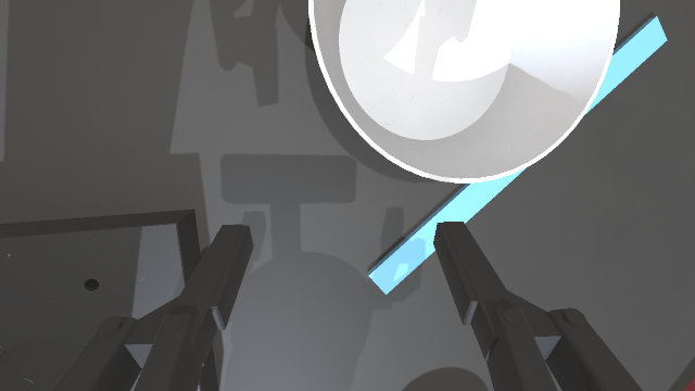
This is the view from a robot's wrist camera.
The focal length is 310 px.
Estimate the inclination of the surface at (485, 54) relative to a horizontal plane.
0°

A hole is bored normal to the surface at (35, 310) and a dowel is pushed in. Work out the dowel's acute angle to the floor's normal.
0°

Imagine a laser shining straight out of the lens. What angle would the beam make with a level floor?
75°

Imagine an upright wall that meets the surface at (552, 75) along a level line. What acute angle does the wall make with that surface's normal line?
69°

